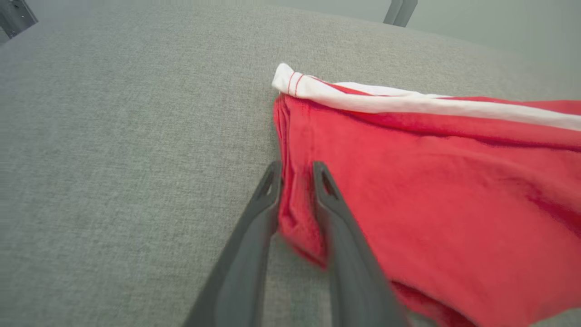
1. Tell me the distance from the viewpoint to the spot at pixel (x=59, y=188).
11.4 cm
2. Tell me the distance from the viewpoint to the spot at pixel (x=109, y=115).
14.6 cm
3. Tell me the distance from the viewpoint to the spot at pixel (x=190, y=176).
12.7 cm
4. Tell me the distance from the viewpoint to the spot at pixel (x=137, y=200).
11.6 cm
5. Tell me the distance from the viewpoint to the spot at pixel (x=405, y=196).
12.1 cm
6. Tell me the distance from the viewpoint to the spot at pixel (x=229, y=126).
15.1 cm
